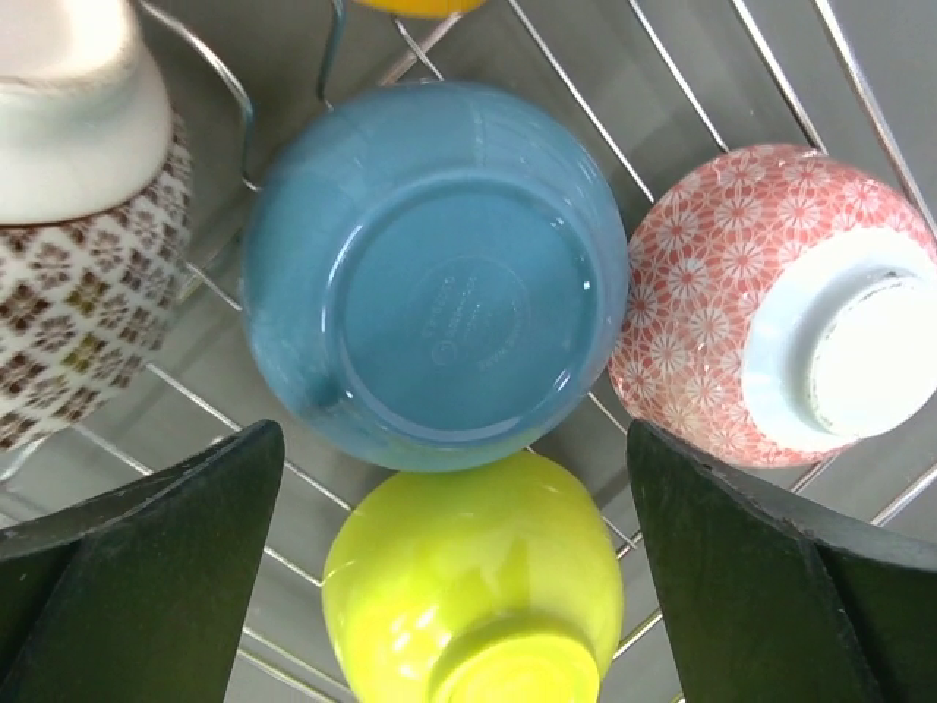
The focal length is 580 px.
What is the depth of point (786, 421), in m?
0.169
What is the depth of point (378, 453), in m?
0.156
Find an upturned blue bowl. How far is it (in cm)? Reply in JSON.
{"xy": [439, 220], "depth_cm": 13.3}
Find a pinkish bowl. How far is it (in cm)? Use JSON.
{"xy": [703, 293], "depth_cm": 17.5}
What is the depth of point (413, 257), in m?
0.134
